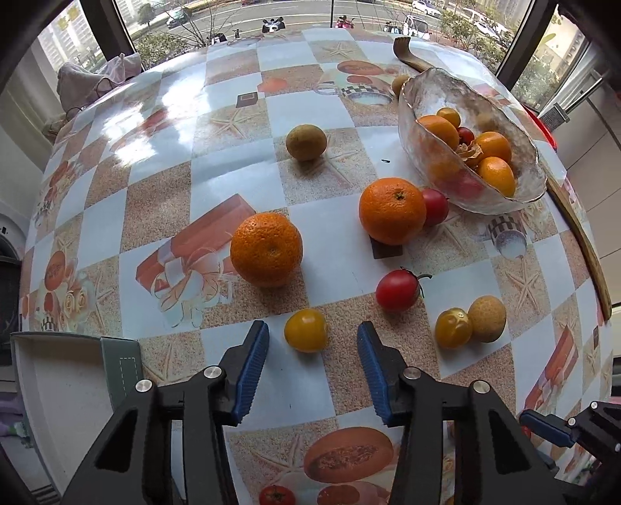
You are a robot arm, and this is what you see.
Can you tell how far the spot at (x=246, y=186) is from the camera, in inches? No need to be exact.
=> Approximately 6 inches.
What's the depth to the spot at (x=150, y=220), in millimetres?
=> Approximately 143 millimetres.
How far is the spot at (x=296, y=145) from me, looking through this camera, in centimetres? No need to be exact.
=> Approximately 14 centimetres.
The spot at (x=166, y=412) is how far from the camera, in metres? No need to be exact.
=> Approximately 0.06 metres.
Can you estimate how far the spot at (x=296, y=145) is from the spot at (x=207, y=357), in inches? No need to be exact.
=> Approximately 5 inches.
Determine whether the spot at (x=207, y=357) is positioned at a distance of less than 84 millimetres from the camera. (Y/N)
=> N.
